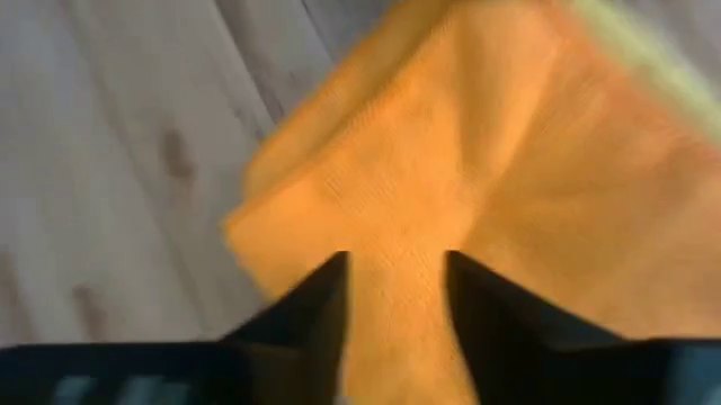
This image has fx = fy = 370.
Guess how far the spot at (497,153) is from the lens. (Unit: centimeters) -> 16.4
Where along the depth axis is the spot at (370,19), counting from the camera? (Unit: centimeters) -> 18.6
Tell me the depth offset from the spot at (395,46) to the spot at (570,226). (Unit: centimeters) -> -2.5
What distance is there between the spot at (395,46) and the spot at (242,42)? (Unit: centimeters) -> 8.9
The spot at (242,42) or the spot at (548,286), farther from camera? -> spot at (242,42)
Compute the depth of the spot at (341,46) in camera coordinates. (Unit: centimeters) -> 19.0
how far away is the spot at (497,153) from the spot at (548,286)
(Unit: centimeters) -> 6.3
